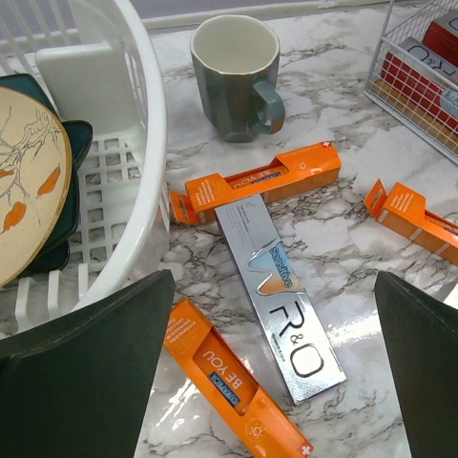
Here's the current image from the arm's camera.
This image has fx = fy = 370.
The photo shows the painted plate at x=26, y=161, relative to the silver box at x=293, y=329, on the left.
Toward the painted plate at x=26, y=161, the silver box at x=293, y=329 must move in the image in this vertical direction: up.
